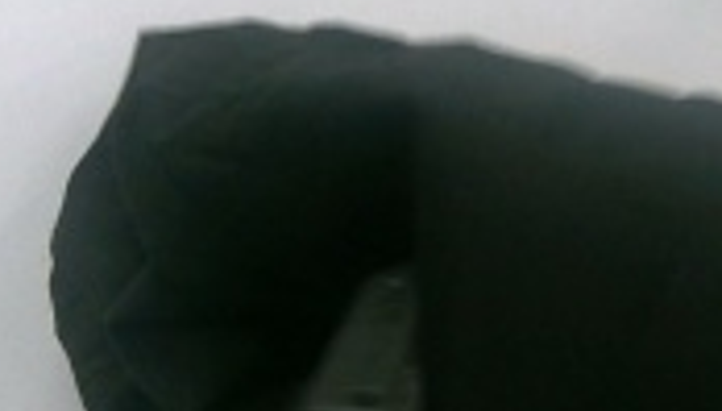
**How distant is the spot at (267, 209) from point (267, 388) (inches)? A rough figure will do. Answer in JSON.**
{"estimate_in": 1}

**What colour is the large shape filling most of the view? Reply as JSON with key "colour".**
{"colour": "black"}

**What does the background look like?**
The background is a plain, pale grey or white surface.

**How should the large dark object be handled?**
Approach it slowly and grip it gently, since the blurry view makes it hard to tell what it is made of.

